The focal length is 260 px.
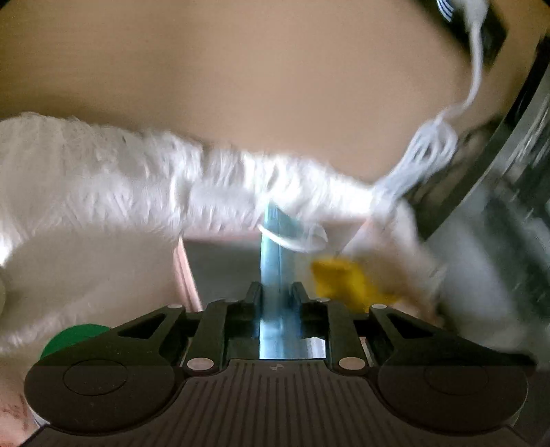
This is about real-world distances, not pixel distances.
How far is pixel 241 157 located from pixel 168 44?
0.422 ft

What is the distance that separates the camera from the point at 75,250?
0.157 meters

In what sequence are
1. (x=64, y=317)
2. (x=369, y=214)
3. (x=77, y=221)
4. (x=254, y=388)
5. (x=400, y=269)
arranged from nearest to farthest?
(x=254, y=388) → (x=64, y=317) → (x=77, y=221) → (x=400, y=269) → (x=369, y=214)

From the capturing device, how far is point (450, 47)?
193mm

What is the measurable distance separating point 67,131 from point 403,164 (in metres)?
0.343

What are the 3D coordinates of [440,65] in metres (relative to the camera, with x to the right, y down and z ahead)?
(0.192, -0.189, 0.211)

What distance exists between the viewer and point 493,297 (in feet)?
0.666

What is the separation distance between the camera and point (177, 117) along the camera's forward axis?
0.198 meters

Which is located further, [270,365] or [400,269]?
[400,269]

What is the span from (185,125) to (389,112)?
0.712ft

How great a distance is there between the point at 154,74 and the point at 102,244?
14.2 cm

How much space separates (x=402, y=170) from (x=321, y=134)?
0.112 meters

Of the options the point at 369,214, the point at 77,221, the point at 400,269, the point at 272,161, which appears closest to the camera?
the point at 77,221

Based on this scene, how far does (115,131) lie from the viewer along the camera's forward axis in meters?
0.165

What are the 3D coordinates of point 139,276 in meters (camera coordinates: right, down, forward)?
(-0.110, 0.040, 0.183)

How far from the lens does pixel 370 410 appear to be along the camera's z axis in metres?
0.041

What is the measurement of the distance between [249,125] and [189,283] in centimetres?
15.7

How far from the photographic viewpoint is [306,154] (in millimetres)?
270

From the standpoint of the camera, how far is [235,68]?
0.599ft

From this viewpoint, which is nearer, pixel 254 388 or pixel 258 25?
pixel 254 388

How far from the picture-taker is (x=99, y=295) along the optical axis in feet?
0.529

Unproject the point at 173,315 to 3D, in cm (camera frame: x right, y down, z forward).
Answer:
(-3.7, 3.2, 8.4)

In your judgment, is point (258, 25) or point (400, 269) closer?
point (258, 25)
